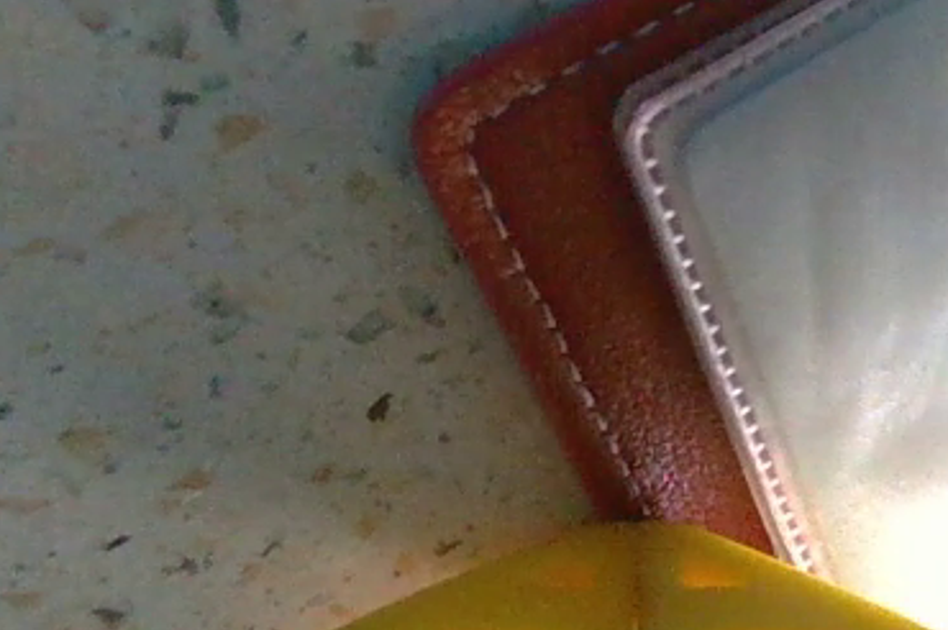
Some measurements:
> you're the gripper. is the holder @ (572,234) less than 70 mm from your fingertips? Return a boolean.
True
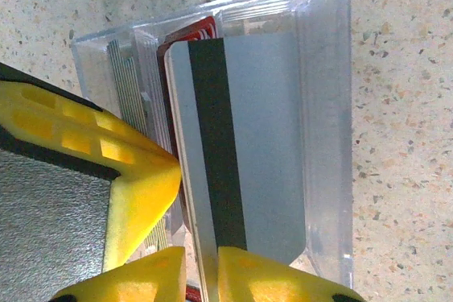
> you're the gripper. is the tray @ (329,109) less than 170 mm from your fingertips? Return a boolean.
True
